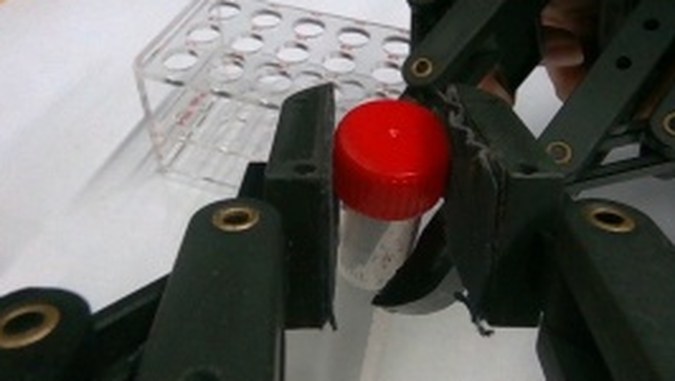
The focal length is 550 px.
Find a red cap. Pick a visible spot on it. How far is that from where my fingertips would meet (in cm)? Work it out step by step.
Where the fingertips would meet: at (387, 146), depth ≈ 11.2 cm
Red cap: at (392, 143), depth ≈ 9.6 cm
Forward = object depth - fingertip depth = 9.6 - 11.2 = -1.6 cm
Right of the fingertips ≈ -0.1 cm
Down from the fingertips ≈ -0.2 cm
Total distance = sqrt(forward^2 + right^2 + down^2) = sqrt((-1.6)^2 + (-0.1)^2 + (-0.2)^2) = 1.6 cm
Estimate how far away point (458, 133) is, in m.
0.092
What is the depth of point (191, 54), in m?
0.260
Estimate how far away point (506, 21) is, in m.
0.140
